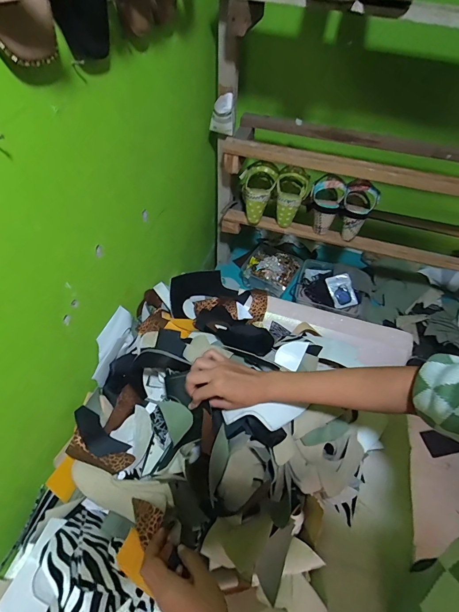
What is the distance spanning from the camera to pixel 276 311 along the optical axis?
84.5 centimetres

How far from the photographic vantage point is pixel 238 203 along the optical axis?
98.6 centimetres

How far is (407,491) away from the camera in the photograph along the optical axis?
1.957 ft

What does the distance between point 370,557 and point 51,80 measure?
786 millimetres

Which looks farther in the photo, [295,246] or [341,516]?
[295,246]

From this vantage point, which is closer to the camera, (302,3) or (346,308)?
(302,3)

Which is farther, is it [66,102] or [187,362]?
[187,362]

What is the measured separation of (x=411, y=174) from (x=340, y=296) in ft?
1.235

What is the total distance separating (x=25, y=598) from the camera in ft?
1.426

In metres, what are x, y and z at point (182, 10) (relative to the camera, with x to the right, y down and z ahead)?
(-0.080, -0.503, 0.561)

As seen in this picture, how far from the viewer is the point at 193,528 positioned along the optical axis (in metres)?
0.503

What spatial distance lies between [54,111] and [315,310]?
2.218 feet

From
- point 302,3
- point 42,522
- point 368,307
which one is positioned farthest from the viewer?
point 368,307

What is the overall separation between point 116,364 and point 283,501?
37.6 centimetres

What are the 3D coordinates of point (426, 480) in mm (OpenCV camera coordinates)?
(778, 688, 1299)

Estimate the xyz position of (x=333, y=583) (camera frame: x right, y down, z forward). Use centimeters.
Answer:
(16.0, 42.7, 50.6)

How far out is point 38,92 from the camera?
0.334 m

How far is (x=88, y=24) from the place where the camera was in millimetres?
344

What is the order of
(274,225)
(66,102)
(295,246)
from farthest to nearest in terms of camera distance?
(295,246)
(274,225)
(66,102)

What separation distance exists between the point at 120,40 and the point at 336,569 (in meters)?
0.823

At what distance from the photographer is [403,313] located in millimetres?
1013

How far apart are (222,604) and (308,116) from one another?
114.3 cm

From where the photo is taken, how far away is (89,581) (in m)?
0.441
